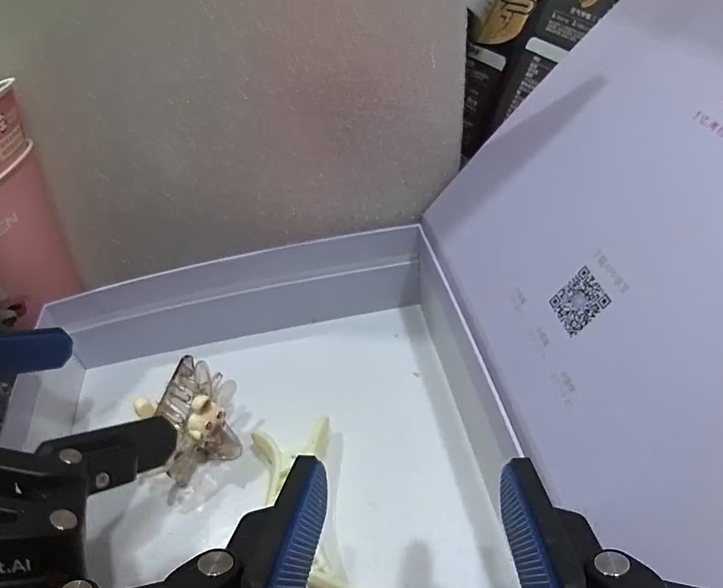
Say how far the box seen at (x=234, y=282) is from the spot at (x=289, y=17). [cm] A rough figure will do. Don't use digits. fourteen centimetres
Please report how much more distance separates the camera from the box seen at (x=234, y=282) than from the spot at (x=519, y=282). [cm] A rough figure will do. Don't use digits. eight centimetres
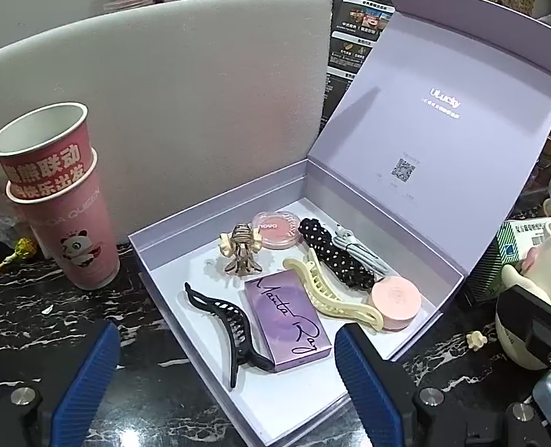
Say how far the round pink compact seen at (x=397, y=297) is from the purple palette seen at (x=288, y=323). [cm] A rough figure will do. Don't use digits. ten centimetres
Please report how much more distance separates the camera from the blush pot seen at (x=274, y=228) than from the purple palette seen at (x=288, y=323). [cm] A rough figure will do. Don't use digits. nine centimetres
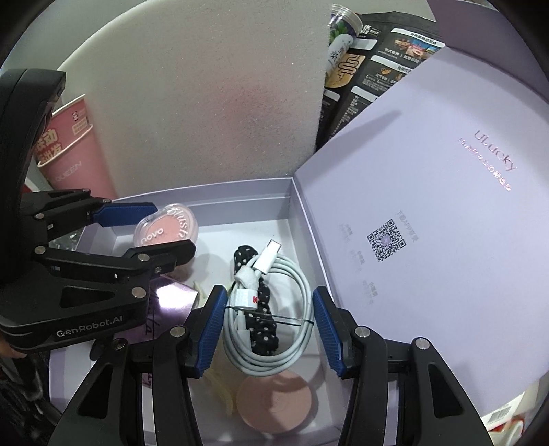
Say how far the spot at (x=270, y=198) is from the box lid seen at (x=428, y=213). [cm] A rough figure will do. Don't use digits. fifteen centimetres
Please report how much more distance separates the camera from the spot at (x=247, y=85) than from the box lid seen at (x=428, y=213). [cm] A rough figure will do. Don't use digits. four centimetres
